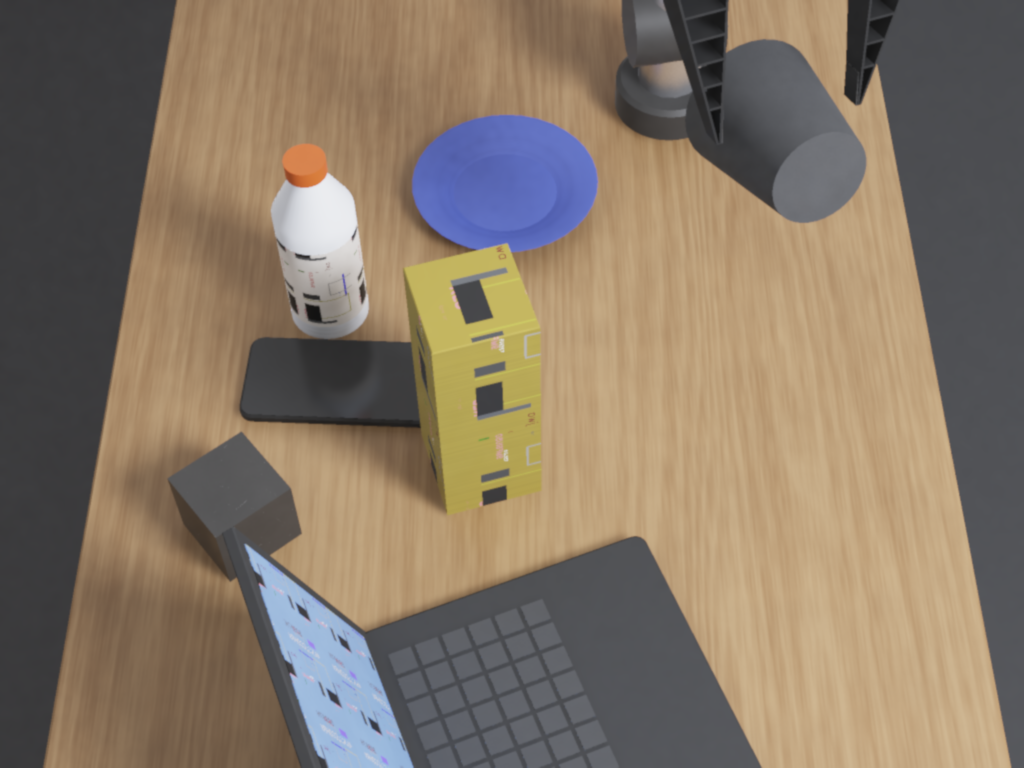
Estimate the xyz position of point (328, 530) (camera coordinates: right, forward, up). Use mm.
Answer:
(-130, 1157, -104)

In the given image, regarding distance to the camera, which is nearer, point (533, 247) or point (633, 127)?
point (533, 247)

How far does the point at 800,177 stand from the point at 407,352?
0.375 metres

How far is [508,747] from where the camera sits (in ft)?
3.431

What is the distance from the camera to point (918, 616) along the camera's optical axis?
3.639ft

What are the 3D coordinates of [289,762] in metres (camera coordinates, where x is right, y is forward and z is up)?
(-0.144, 1.056, -0.245)

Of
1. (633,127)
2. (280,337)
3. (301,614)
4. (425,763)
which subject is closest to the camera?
(301,614)

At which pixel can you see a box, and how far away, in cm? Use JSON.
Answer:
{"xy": [476, 376], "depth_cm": 103.7}

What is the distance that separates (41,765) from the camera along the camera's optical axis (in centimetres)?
182.6

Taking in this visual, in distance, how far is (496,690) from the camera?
1069mm

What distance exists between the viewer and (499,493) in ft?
3.801

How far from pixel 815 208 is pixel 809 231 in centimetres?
31.7

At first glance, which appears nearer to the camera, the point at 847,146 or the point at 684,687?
the point at 847,146

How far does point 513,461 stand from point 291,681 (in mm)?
290

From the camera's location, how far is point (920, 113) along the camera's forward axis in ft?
7.846

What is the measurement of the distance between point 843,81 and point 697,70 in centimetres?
50.2

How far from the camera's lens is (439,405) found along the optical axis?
1051 millimetres

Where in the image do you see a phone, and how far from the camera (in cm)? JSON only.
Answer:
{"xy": [330, 382], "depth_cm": 122.2}

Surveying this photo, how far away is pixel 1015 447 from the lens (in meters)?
2.049
